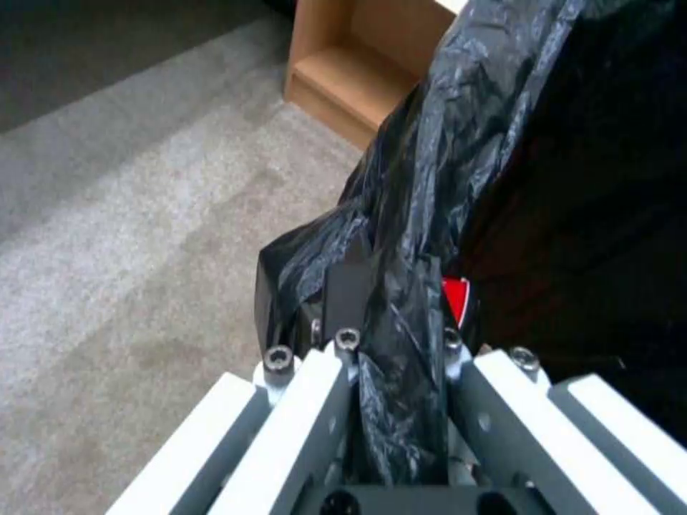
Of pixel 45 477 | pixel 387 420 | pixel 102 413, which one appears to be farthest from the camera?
pixel 102 413

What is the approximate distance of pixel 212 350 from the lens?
45.1cm

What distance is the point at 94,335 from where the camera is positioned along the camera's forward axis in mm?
416

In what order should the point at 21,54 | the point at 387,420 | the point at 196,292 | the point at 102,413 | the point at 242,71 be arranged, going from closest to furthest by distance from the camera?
the point at 387,420 < the point at 102,413 < the point at 196,292 < the point at 21,54 < the point at 242,71

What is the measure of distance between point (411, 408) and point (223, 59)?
2.908ft

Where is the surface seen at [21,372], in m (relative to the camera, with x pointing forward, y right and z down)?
(0.373, -0.344, 0.094)

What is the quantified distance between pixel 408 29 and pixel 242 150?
539mm

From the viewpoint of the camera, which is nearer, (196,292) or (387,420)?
(387,420)

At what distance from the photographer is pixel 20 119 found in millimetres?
552

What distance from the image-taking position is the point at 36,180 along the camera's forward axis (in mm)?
503

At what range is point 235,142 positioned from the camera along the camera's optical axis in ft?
2.249

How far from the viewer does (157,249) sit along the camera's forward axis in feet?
1.655

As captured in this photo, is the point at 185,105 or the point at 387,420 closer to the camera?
the point at 387,420

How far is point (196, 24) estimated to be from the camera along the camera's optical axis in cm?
88.5

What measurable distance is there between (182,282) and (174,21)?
0.622 metres

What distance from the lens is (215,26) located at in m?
0.907

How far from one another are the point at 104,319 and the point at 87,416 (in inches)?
3.72

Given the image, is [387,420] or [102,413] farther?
[102,413]

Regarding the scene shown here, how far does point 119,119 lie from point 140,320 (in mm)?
333

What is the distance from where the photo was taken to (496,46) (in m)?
0.126

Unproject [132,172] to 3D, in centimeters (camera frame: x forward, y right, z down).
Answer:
(56.6, -34.1, -10.1)

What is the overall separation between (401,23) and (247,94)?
17.45 inches

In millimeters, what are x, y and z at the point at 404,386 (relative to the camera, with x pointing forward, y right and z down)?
(93, 16, 26)
